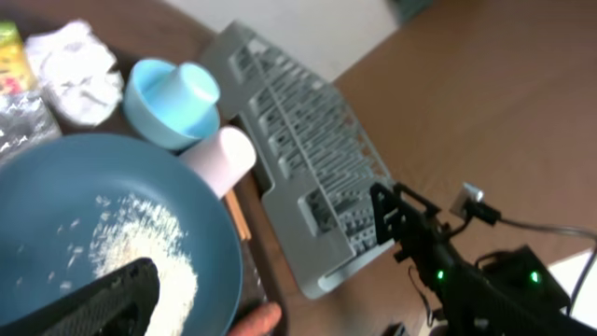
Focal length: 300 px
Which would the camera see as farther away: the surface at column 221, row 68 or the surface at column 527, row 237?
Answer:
the surface at column 527, row 237
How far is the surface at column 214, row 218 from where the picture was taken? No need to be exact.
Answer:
316 mm
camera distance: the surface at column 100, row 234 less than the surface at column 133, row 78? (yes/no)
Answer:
yes
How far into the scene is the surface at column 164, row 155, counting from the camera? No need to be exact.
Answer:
296 mm
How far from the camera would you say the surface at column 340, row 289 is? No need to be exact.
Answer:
517 mm
